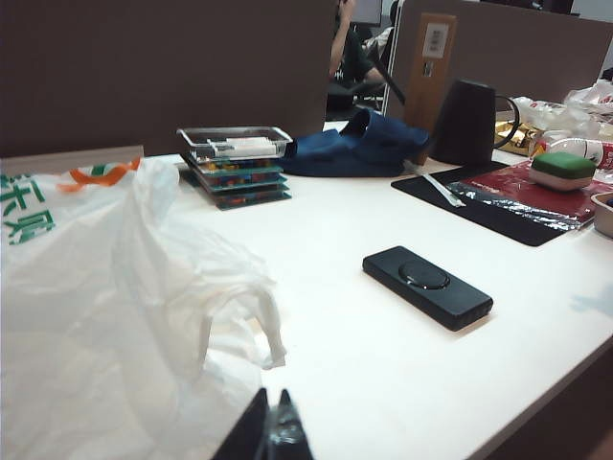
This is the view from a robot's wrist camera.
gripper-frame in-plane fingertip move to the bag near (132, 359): 10 centimetres to the left and 12 centimetres down
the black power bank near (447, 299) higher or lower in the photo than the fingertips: higher
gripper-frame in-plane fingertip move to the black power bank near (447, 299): 15 centimetres to the right and 21 centimetres down
